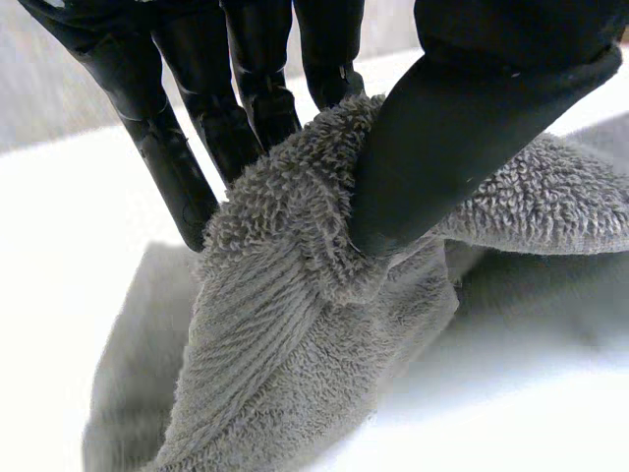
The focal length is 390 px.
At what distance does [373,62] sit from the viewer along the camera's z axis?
82.7 centimetres

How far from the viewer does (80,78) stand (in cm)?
59.8

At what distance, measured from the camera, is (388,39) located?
81.8 cm

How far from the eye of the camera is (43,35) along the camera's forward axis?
0.555 meters

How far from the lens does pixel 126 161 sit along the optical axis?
1.797 feet

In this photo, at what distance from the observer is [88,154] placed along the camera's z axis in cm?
59.1

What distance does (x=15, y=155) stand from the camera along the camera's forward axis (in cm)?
60.6

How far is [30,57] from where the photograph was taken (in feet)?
1.835
